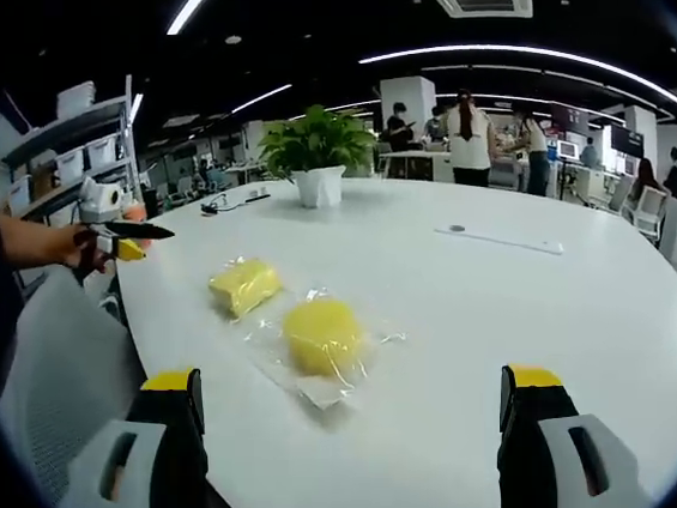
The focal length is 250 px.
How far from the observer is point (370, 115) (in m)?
5.496

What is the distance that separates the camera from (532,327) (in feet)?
0.736

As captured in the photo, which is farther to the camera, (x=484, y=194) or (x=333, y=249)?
(x=484, y=194)

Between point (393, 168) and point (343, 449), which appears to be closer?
point (343, 449)

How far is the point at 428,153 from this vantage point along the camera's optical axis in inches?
118.12

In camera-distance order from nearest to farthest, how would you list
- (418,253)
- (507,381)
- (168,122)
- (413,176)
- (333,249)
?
(507,381) < (418,253) < (333,249) < (413,176) < (168,122)

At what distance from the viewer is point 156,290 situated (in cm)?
42.3

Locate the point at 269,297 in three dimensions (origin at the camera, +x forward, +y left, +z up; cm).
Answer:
(36.3, 10.4, -6.5)

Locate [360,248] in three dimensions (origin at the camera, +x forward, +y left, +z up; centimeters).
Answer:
(48.3, -4.1, 1.0)

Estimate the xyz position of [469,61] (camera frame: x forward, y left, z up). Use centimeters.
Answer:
(333.6, -245.6, 378.1)

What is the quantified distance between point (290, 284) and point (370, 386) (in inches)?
8.82

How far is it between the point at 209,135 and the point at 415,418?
7.176 meters

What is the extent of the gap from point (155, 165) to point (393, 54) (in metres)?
5.959

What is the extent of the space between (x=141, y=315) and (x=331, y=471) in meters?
0.408

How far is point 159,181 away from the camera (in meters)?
5.130

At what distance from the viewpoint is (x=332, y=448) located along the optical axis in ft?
0.502

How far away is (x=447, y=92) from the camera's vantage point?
4957 millimetres

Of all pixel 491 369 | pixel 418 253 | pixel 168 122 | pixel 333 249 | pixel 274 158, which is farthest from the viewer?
pixel 168 122

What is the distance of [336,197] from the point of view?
0.810 meters

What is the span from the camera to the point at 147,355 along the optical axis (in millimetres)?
254

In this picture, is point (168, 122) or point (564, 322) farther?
point (168, 122)

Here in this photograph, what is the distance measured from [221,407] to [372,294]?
0.783 feet

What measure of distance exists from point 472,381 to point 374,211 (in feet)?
1.842
